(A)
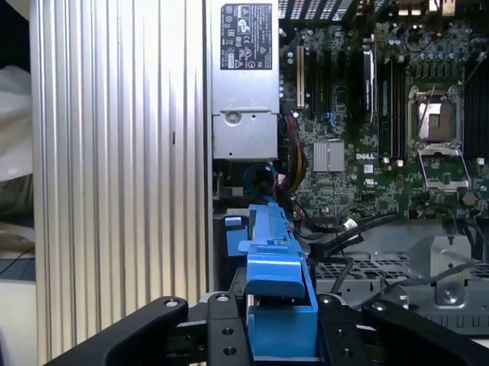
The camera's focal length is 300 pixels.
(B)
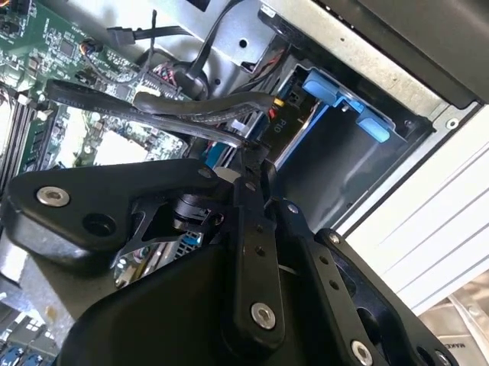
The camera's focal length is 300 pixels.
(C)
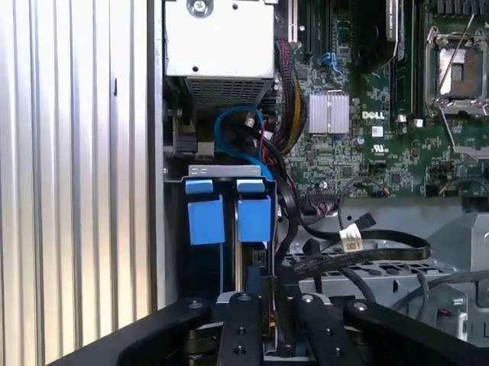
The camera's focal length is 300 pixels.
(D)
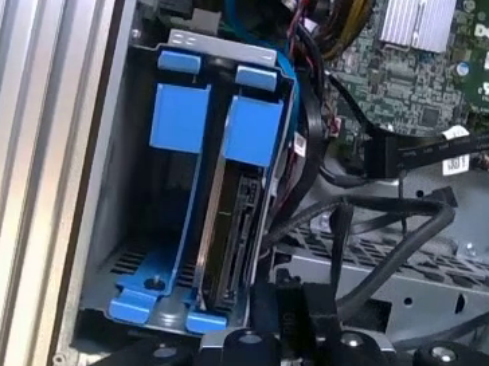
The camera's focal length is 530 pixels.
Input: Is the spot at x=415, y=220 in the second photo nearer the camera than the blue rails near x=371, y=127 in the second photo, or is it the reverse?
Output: the blue rails near x=371, y=127 in the second photo
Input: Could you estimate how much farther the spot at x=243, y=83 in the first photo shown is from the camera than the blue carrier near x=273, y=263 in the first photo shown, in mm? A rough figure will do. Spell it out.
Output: one hundred seventy-nine millimetres
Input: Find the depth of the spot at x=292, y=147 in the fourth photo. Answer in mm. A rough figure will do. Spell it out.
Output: two hundred seventy-three millimetres
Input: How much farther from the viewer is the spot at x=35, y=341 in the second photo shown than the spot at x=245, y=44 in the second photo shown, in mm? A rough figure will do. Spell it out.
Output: one hundred thirty millimetres
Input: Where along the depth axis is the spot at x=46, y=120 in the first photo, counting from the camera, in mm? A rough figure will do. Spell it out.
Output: four hundred fifty-six millimetres
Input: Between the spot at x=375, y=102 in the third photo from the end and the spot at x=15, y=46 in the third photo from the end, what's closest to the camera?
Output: the spot at x=375, y=102 in the third photo from the end
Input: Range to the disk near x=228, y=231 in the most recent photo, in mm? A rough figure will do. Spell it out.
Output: two hundred twenty-six millimetres
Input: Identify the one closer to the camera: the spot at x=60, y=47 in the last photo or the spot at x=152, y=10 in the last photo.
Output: the spot at x=152, y=10 in the last photo
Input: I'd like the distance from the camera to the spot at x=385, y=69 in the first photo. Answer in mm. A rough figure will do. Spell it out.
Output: four hundred seventeen millimetres
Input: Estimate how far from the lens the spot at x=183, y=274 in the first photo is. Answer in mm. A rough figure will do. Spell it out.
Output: four hundred sixty-three millimetres
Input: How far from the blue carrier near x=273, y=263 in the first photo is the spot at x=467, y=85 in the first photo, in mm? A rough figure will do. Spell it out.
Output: four hundred seventy-seven millimetres
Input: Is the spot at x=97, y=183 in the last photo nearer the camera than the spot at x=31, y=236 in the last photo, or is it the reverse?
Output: the spot at x=97, y=183 in the last photo
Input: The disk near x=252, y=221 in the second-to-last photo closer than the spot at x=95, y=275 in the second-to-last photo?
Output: yep
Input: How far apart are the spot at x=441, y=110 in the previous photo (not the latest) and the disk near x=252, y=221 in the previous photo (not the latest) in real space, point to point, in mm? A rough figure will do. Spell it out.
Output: two hundred eighty millimetres
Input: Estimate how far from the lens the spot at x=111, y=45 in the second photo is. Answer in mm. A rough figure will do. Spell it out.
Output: two hundred seventy-five millimetres
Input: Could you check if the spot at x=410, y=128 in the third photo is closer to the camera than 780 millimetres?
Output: yep
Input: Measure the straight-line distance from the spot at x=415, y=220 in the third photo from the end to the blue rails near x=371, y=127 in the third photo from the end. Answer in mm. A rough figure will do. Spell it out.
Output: two hundred fifty-six millimetres
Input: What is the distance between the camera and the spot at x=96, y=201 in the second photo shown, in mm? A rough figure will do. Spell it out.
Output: seventy-four millimetres
